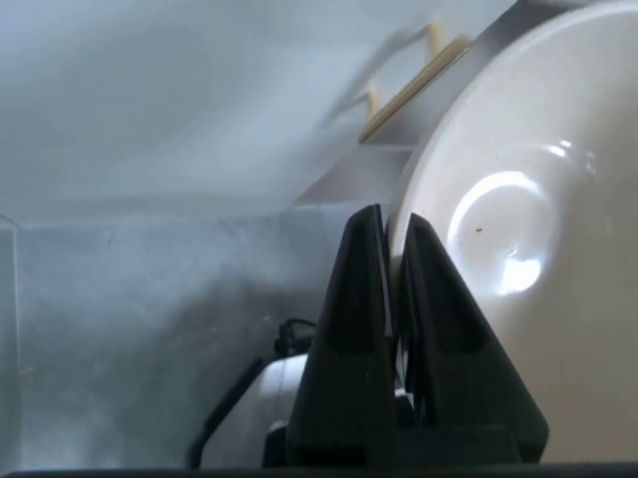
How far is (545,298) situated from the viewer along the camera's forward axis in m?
0.178

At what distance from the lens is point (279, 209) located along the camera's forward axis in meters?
0.772

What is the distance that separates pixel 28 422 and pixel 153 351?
207 millimetres

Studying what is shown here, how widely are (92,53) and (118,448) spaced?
0.727m

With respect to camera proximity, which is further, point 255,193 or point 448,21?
point 255,193

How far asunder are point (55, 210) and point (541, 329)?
0.594 meters

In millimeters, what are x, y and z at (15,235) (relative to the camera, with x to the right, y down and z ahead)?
(-497, -5, 752)

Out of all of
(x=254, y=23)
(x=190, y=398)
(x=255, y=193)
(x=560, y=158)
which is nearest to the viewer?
(x=560, y=158)

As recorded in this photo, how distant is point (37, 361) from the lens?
2.433ft

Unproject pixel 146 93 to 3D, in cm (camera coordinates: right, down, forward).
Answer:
(-10.9, -9.3, 28.7)

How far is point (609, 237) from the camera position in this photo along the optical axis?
16.9 cm

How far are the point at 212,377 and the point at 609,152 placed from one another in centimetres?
79.3

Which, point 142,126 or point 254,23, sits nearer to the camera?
point 254,23

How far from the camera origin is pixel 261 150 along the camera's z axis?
17.03 inches

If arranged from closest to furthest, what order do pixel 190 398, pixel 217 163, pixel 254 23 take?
pixel 254 23 → pixel 217 163 → pixel 190 398

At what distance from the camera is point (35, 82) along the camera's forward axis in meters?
0.264

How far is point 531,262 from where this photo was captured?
0.179m

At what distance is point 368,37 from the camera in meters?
0.248

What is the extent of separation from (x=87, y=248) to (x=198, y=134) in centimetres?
52.2

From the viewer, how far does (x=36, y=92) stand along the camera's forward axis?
0.274 meters

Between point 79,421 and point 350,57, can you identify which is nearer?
point 350,57

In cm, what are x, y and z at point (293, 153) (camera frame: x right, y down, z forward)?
(-2.6, -8.9, 45.6)

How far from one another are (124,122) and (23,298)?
22.31 inches
